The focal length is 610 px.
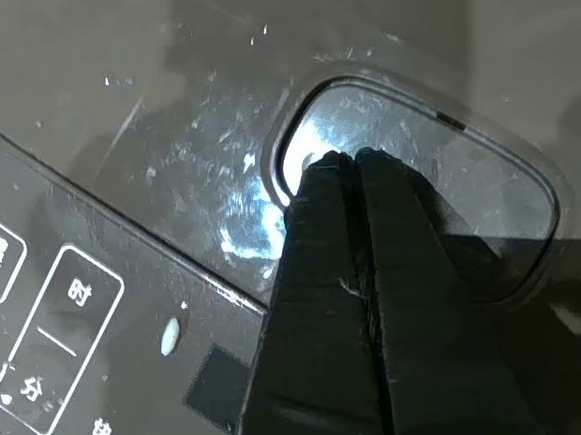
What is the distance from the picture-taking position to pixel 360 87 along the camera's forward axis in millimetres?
129

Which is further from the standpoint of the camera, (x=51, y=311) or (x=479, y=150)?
(x=51, y=311)

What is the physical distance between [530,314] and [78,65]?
11.4 cm

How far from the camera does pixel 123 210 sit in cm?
13.7

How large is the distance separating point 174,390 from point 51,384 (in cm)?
3.2

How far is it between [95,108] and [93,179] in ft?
0.05

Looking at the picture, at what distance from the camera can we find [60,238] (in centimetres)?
14.1

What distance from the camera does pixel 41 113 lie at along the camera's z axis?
0.465ft

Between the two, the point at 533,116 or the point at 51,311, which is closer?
the point at 533,116

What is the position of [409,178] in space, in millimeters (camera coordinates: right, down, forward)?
(25, -8, 124)

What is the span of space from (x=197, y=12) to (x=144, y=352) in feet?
0.25

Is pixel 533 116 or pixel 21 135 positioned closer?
pixel 533 116

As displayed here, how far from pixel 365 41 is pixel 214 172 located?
0.144 ft

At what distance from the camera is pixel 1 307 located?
147 millimetres

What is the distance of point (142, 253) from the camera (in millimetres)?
135

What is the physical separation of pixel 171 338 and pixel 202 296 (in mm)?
12

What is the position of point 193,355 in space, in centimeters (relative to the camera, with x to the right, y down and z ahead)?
(-2.2, 3.0, 13.3)

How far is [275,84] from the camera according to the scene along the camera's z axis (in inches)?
5.24

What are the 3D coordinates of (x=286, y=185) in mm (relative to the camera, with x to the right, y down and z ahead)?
(-1, -7, 133)

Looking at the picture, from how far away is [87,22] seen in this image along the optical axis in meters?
0.14

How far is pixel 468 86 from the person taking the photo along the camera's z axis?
122mm
